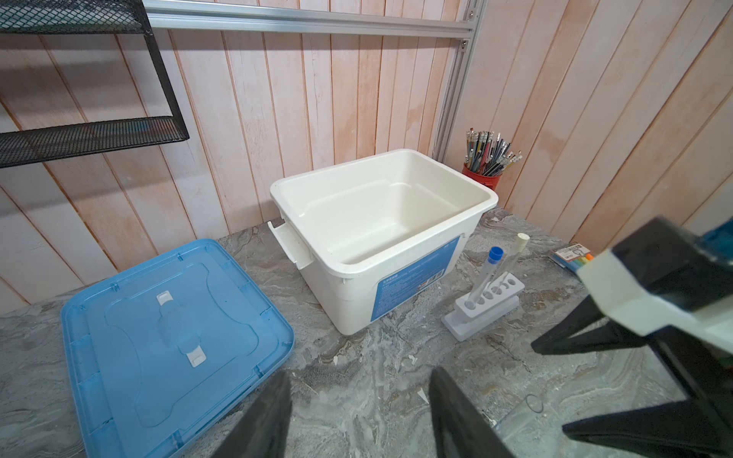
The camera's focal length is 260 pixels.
Tell me how far it is between the white rack at column 466, row 328 and the blue-capped tube at column 485, row 274. Answer in a sentence. Answer: The estimated distance from the blue-capped tube at column 485, row 274 to the white rack at column 466, row 328 is 11.4 cm.
For this image, determine the depth of the white rack at column 466, row 328. Answer in a sentence. Answer: The distance between the lens and the white rack at column 466, row 328 is 42.4 cm.
Which is farther away in this picture, point column 392, row 303 or the blue-capped tube at column 485, row 274? Answer in a sentence. Answer: Between point column 392, row 303 and the blue-capped tube at column 485, row 274, the more distant from the lens is point column 392, row 303.
I need to know if the bin at column 349, row 301 is closer than 50 cm to the camera. Answer: yes
How far does the camera sit from point column 160, row 428? Answer in a sentence. Answer: The estimated depth of point column 160, row 428 from the camera is 30.9 cm.
Measure the straight-line distance from point column 392, row 303 to the bin at column 349, row 301. Answer in a sentence. Answer: A string stretched from point column 392, row 303 to the bin at column 349, row 301 would measure 11.2 cm.
